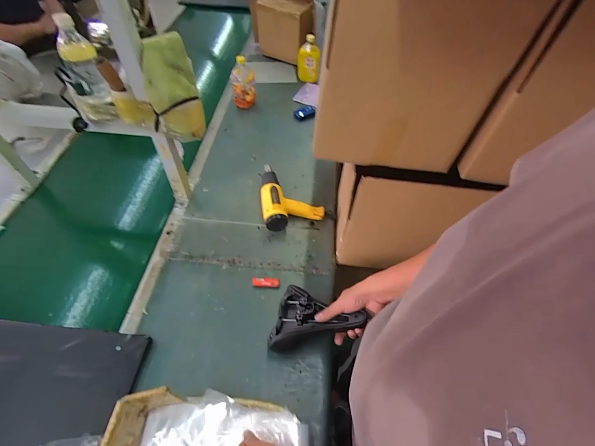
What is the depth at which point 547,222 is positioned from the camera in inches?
8.42

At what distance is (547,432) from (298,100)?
1.398 meters

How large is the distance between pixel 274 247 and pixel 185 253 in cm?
26.0

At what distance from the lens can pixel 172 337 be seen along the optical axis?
76.2 cm

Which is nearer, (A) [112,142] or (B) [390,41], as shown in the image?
(B) [390,41]

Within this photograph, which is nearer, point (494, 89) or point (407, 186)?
point (494, 89)

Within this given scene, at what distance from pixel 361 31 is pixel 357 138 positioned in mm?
215

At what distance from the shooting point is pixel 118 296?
1242mm

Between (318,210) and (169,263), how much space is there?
47.3cm

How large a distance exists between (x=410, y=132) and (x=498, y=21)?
0.214m

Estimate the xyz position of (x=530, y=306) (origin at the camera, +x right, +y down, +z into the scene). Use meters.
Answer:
(0.146, 0.052, 0.191)

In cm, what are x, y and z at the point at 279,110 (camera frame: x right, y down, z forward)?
(-7.8, -48.9, 132.7)

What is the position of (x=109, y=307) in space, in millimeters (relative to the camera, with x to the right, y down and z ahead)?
(-751, 337, 1220)

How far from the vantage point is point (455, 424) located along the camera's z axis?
0.701 feet

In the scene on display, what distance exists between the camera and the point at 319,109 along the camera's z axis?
23.43 inches

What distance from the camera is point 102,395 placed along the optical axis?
649mm

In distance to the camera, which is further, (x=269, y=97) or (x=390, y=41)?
(x=269, y=97)

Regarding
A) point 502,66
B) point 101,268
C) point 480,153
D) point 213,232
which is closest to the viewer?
point 502,66

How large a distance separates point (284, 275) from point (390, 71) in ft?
1.873

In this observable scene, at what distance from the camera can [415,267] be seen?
21.80 inches

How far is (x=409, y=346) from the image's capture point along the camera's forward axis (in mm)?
301

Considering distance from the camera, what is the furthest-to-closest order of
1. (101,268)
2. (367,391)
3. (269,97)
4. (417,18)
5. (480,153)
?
(269,97) > (101,268) > (480,153) > (417,18) > (367,391)

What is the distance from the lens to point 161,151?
88.7cm
